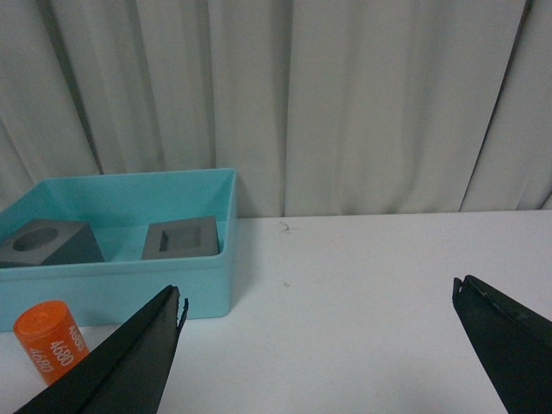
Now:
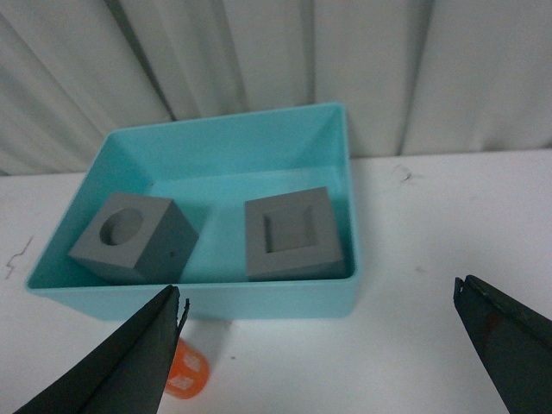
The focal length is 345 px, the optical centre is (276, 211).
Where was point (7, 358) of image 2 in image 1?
out of view
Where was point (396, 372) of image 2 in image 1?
[259, 352]
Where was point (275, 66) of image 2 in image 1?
[185, 136]
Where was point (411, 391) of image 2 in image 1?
[270, 364]
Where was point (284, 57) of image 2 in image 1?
[192, 130]
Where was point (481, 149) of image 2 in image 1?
[341, 213]
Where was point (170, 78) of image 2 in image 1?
[105, 140]
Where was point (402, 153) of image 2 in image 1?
[285, 215]
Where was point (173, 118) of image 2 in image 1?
[101, 174]
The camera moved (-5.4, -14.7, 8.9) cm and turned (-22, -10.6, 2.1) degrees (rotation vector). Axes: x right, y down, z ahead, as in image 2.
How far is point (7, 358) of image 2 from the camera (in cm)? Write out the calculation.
In image 1: out of view, so can't triangulate
Depth by eye ≈ 40.0 cm
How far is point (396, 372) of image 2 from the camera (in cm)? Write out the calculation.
In image 1: (259, 352)
Lens distortion: small
Without the rotation = (259, 352) rotated by (22, 10.6, -2.1) degrees = (325, 212)
Parallax in y = 212 - 372 = -160 px
Pixels from centre = 212 - 211 = 1 px
Depth = (focal length · move down - pixels from centre · move ahead) / parallax = (345 · (-14.7) - 1 · 8.9) / (-160) = (-5071.5 - 8.9) / (-160) = -5080.4 / (-160) = 31.8 cm
